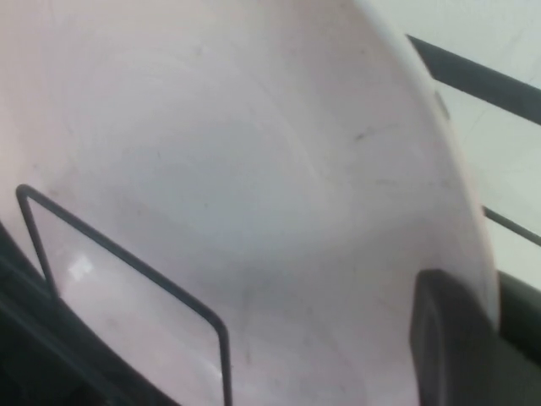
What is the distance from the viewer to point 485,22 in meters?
0.252

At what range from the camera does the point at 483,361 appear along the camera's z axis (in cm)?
7.5

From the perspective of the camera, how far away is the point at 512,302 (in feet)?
0.314

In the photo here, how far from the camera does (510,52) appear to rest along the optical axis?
0.253m

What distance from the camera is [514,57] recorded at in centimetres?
25.3

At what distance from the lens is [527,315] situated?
0.091 meters

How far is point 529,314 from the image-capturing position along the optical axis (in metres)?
0.091

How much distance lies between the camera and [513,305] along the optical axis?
0.310ft

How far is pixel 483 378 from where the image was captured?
0.231 feet
